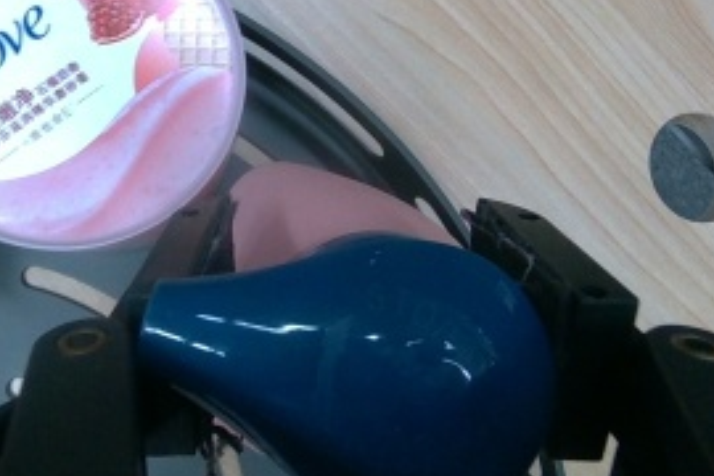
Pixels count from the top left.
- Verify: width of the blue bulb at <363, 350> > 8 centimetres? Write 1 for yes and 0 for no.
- 0
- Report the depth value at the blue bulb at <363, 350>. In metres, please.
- 0.069 metres.
